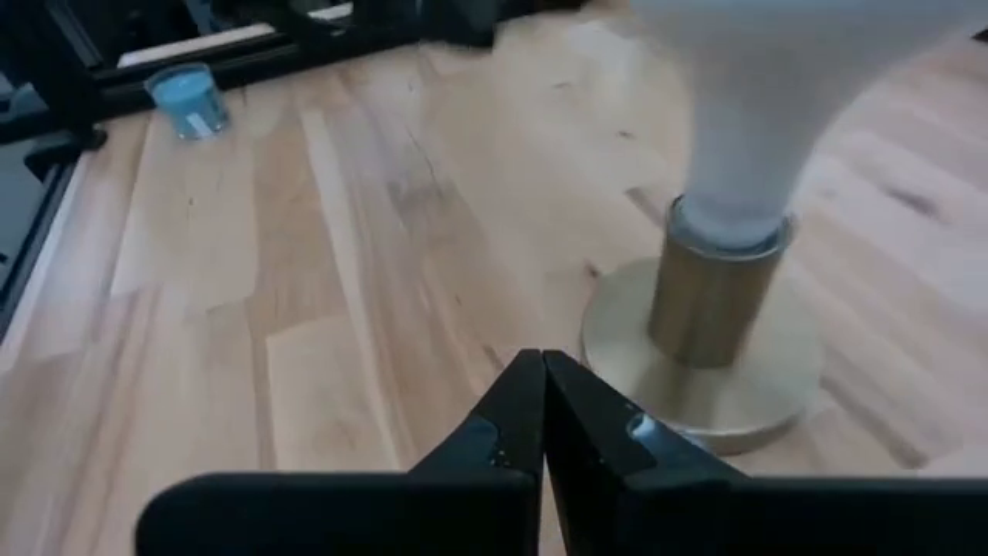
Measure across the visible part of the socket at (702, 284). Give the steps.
Real size ≈ 3.6 cm
Edges: (659, 275), (764, 297)
Size in pixels = sqrt((764 - 659)^2 + (297 - 275)^2) = 107 px
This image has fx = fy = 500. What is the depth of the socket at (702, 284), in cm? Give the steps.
Depth = focal length * real size / size in pixels = 500 * 3.6 / 107 = 16.8 cm
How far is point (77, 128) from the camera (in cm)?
44.7
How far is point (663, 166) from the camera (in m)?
0.325
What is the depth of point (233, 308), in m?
0.271
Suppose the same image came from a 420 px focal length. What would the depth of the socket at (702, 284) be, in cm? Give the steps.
Depth = focal length * real size / size in pixels = 420 * 3.6 / 107 = 14.1 cm
